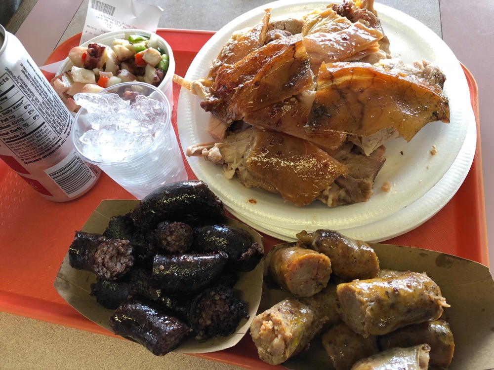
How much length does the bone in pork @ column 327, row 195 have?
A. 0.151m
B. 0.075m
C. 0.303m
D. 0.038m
A
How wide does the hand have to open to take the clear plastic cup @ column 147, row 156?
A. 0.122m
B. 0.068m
B
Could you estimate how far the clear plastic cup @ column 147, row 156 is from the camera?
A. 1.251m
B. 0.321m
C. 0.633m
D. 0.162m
B
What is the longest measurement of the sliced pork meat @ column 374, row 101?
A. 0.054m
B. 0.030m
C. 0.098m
C
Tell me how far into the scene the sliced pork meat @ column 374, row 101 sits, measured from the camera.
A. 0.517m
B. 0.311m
B
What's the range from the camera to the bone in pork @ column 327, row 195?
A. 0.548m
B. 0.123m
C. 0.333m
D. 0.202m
C
